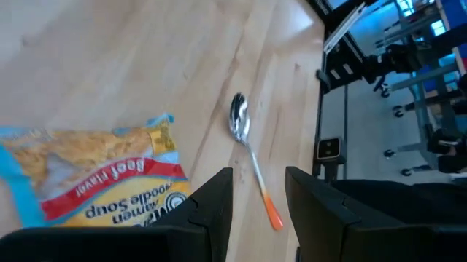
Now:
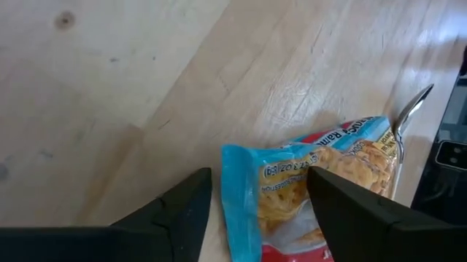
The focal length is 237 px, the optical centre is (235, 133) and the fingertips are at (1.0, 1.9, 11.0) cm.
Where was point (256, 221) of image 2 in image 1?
[26, 178]
